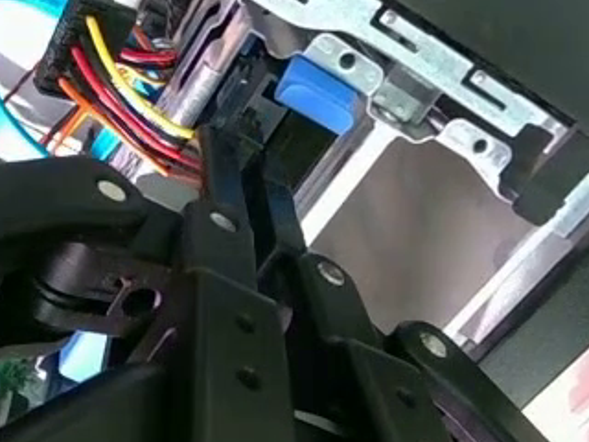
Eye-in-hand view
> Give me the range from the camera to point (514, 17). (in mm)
137 mm
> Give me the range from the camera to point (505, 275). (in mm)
173 mm
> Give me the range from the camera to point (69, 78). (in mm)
167 mm
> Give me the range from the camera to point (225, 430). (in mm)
74 mm
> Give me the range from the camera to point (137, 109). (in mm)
167 mm
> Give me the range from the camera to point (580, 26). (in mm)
140 mm
